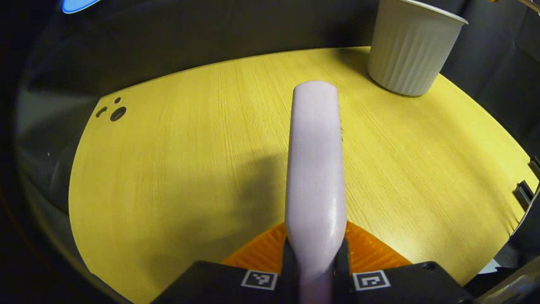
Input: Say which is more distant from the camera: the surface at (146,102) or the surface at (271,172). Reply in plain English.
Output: Of the two, the surface at (146,102) and the surface at (271,172), the farther is the surface at (146,102).
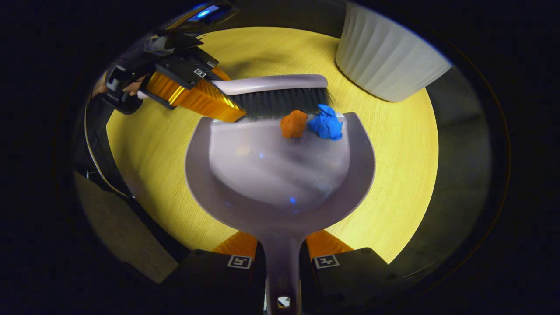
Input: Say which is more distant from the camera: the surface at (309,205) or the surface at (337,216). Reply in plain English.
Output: Of the two, the surface at (309,205) and the surface at (337,216), the farther is the surface at (309,205).
